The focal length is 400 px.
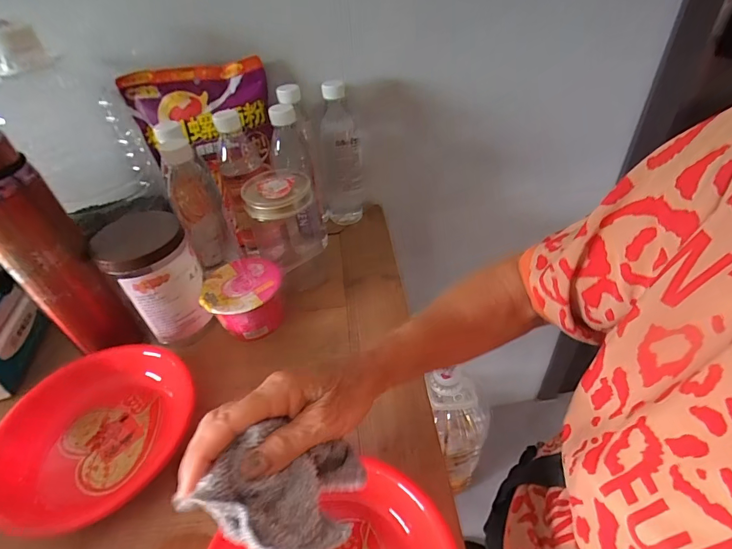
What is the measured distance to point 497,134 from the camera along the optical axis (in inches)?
25.64

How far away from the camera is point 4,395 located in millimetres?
464

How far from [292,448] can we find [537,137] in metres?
0.669

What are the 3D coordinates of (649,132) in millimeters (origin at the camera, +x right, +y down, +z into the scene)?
(513, -257, 717)

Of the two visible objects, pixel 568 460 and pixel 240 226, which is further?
pixel 240 226

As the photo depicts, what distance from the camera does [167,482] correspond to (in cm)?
38.2

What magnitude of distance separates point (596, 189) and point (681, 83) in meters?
0.212

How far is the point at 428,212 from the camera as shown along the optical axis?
760 millimetres

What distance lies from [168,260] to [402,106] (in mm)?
438

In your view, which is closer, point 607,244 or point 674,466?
point 674,466

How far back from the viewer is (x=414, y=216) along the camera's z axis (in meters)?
0.761

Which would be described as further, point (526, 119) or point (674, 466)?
point (526, 119)

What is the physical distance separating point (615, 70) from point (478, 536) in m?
1.091

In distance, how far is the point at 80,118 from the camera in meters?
0.530

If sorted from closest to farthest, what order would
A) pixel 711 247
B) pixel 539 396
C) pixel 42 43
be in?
1. pixel 711 247
2. pixel 42 43
3. pixel 539 396

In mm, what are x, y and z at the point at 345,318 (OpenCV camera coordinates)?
(-26, 57, 516)

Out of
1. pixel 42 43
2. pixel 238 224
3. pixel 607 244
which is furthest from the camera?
pixel 238 224

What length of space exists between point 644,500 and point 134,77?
2.257ft

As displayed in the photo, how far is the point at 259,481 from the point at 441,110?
2.305 ft

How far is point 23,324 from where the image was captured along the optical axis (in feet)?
1.645

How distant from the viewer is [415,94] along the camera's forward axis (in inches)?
25.47

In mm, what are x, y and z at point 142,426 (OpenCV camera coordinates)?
(-241, 164, 425)

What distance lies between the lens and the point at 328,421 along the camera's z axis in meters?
0.253
